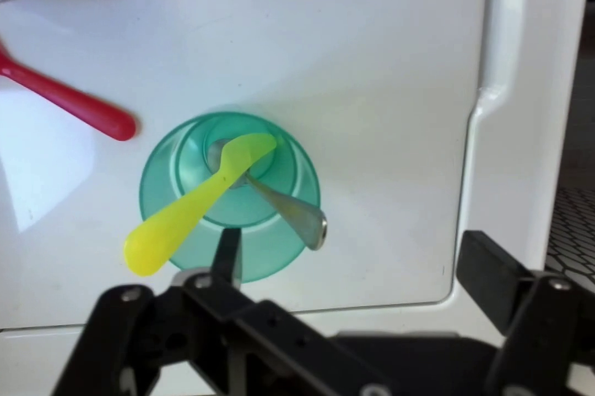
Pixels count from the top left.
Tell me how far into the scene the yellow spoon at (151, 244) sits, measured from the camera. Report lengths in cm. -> 18.3 centimetres
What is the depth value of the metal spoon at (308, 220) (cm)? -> 19.1 centimetres
